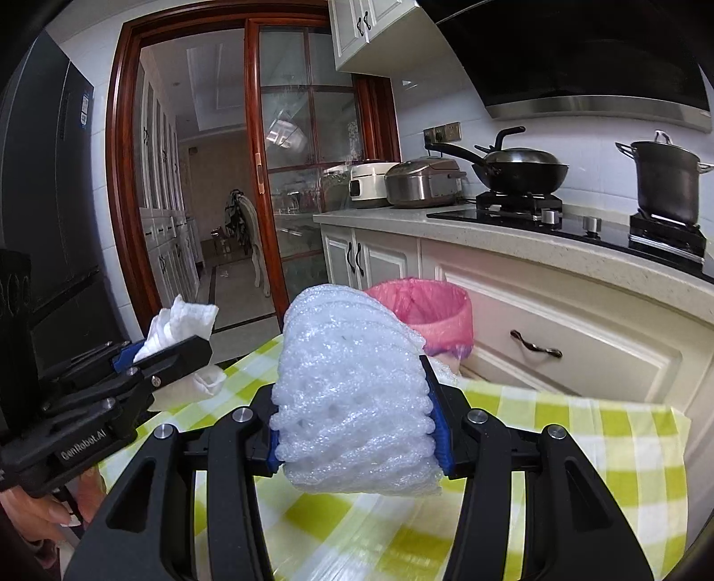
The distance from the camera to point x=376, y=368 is 73 mm.
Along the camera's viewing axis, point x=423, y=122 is 1246 mm out.
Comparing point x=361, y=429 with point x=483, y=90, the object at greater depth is point x=483, y=90.
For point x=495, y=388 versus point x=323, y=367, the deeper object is point x=495, y=388.
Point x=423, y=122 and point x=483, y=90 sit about 558 mm from each other.
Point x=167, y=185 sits 2072 mm from the camera.
